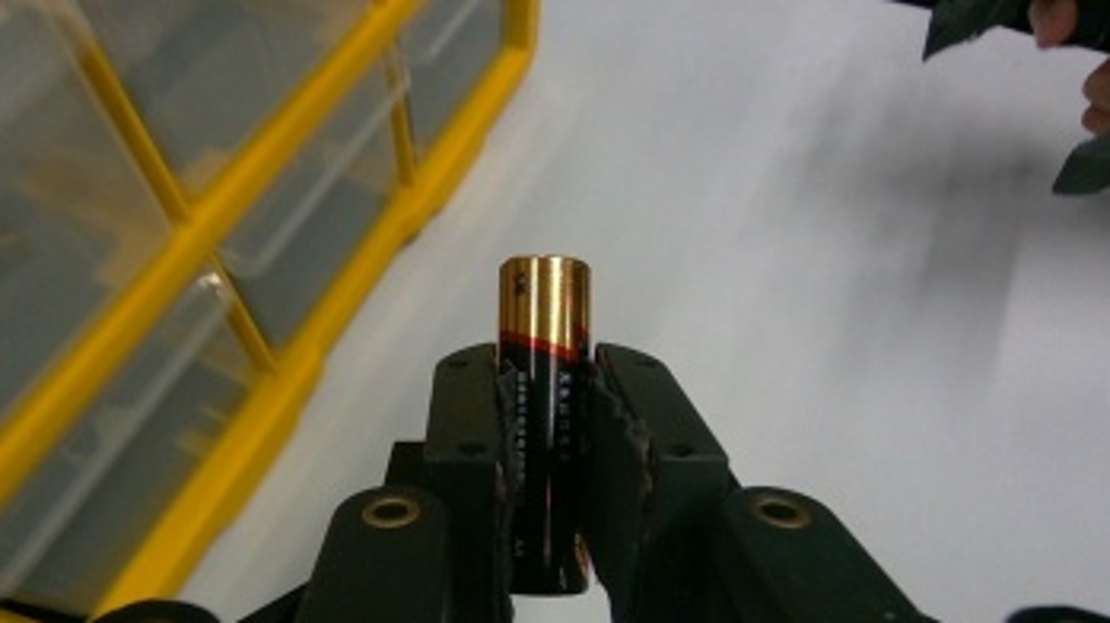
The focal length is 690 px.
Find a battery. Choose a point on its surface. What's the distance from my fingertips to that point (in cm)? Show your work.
Where the fingertips would meet: pixel (538, 427), depth ~ 11.4 cm
Battery: pixel (542, 278), depth ~ 10.4 cm
Ahead = object depth - fingertip depth = 10.4 - 11.4 = -1.0 cm
Right of the fingertips ~ 0.0 cm
Down from the fingertips ~ -2.3 cm
Distance = sqrt(ahead**2 + right**2 + down**2) = sqrt((-1.0)**2 + 0.0**2 + (-2.3)**2) = 2.5 cm
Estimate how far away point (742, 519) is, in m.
0.070
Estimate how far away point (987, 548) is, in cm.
27.8
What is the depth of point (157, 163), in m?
0.188
